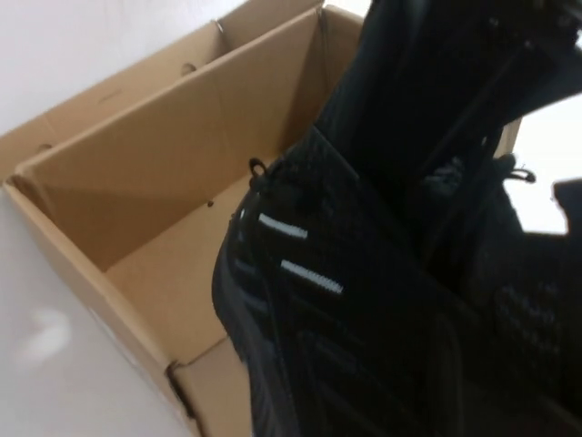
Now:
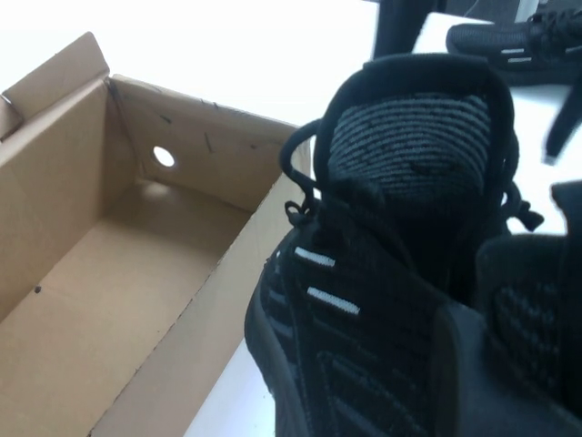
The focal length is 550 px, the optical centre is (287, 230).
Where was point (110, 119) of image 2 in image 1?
[312, 52]
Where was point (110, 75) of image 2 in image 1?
[324, 5]
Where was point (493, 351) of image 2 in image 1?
on the gripper
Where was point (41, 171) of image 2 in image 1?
[239, 88]
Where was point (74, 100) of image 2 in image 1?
[284, 25]
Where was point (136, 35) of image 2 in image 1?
out of view
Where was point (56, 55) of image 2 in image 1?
out of view
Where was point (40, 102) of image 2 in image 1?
[250, 31]
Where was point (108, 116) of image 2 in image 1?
[311, 49]
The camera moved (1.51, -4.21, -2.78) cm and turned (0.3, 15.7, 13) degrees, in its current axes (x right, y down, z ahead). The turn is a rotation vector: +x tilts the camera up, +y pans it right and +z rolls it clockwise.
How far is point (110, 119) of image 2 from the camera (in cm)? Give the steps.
Same point in image 1: (312, 52)
Lens distortion: small
With the camera's turn undone = (312, 52) rotated by (-0.3, -15.7, -13) degrees = (118, 65)
Parallax in y = 65 - 119 = -54 px
Pixels from centre = 65 - 230 = -165 px
Depth = (focal length × move down - pixels from centre × move ahead) / parallax = (550 × (-4.21) - (-165) × (-2.78)) / (-54) = (-2315.5 - 458.7) / (-54) = -2774.2 / (-54) = 51.4 cm
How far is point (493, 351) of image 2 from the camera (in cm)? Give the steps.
Same point in image 1: it moves with the camera, so can't triangulate
Estimated depth ≈ 9.1 cm
